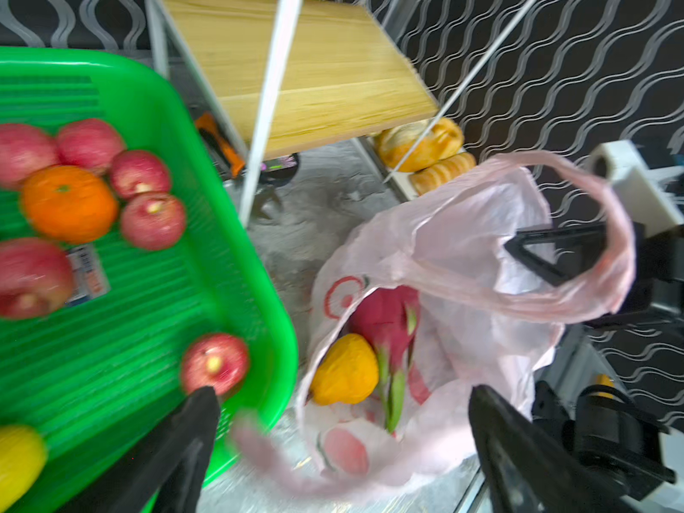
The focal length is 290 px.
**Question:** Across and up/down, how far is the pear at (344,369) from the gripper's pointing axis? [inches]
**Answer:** It's 0.1 inches right and 5.9 inches down.

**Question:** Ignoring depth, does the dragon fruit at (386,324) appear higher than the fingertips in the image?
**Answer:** Yes.

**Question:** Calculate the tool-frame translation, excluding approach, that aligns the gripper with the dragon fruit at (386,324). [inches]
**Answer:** You'd move 1.9 inches right and 5.1 inches down.

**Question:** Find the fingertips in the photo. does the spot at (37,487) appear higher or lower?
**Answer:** The spot at (37,487) is lower in the photo.

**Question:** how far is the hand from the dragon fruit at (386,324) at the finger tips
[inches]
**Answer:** Distance is 8.9 inches.

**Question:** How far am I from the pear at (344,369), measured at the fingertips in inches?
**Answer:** Looks like 8.2 inches.

